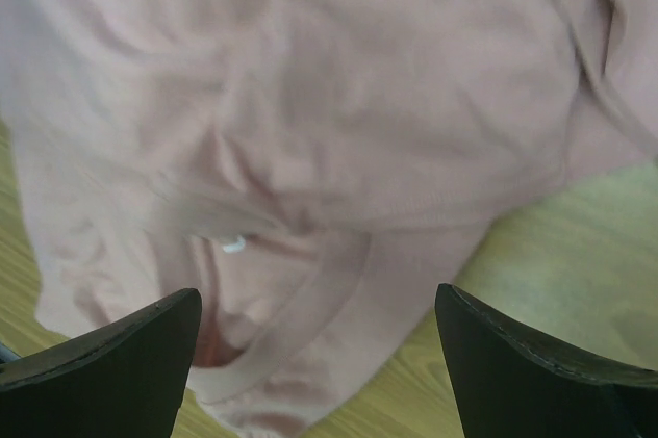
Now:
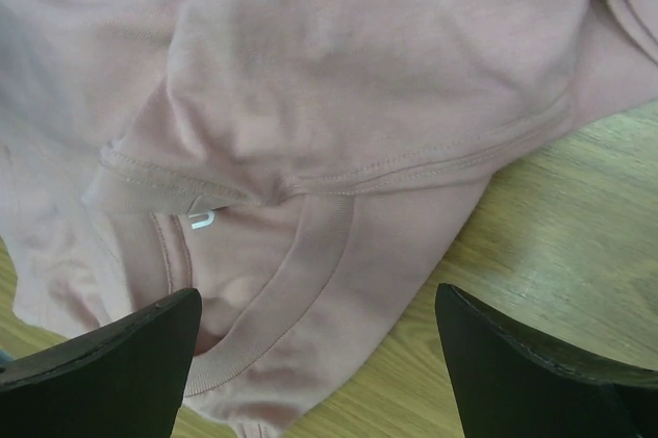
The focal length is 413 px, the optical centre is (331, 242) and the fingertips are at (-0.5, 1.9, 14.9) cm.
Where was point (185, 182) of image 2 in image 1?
[225, 211]
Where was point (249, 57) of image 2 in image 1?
[292, 110]
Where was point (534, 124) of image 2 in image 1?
[531, 179]
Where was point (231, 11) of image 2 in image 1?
[283, 73]
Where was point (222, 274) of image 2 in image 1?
[247, 294]
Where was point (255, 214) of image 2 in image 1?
[282, 243]
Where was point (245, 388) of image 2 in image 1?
[260, 399]
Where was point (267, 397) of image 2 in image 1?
[279, 409]
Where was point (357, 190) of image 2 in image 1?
[375, 227]
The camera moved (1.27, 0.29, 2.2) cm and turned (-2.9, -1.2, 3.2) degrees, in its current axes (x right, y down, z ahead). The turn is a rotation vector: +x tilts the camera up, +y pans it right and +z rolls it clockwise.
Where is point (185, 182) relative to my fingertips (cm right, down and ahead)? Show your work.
In image 1: (225, 211)
Lens distortion: small
Without the rotation = (225, 211) rotated by (2.9, 1.2, -3.2) degrees = (232, 196)
Shift in x = 232 - 185 = 47 px
Pixels from centre = 232 - 331 = -99 px
Depth = (focal length * move right - pixels from centre * move ahead) / shift = (413 * 1.27 - (-99) * 2.2) / 47 = (524.51 - (-217.8)) / 47 = 742.31 / 47 = 15.8 cm
Right of the camera = (x - centre x) * depth / focal length = (185 - 331) * 15.8 / 413 = -5.6 cm
Down from the camera = (y - centre y) * depth / focal length = (182 - 242) * 15.8 / 413 = -2.3 cm
Offset = (right, down, depth) - fingertips = (-5.6, -2.3, 15.8) - (-0.5, 1.9, 14.9) = (-5.1, -4.2, 0.9) cm
Between the fingers? no
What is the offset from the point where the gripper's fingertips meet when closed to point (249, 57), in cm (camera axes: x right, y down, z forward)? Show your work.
In image 1: (292, 110)
Lens distortion: small
Without the rotation = (292, 110) rotated by (2.9, 1.2, -3.2) degrees = (292, 89)
Shift in x = 292 - 249 = 43 px
Pixels from centre = 292 - 331 = -39 px
Depth = (focal length * move right - pixels from centre * move ahead) / shift = (413 * 1.27 - (-39) * 2.2) / 43 = (524.51 - (-85.8)) / 43 = 610.31 / 43 = 14.2 cm
Right of the camera = (x - centre x) * depth / focal length = (249 - 331) * 14.2 / 413 = -2.8 cm
Down from the camera = (y - centre y) * depth / focal length = (57 - 242) * 14.2 / 413 = -6.4 cm
Offset = (right, down, depth) - fingertips = (-2.8, -6.4, 14.2) - (-0.5, 1.9, 14.9) = (-2.3, -8.3, -0.7) cm
Between the fingers? no
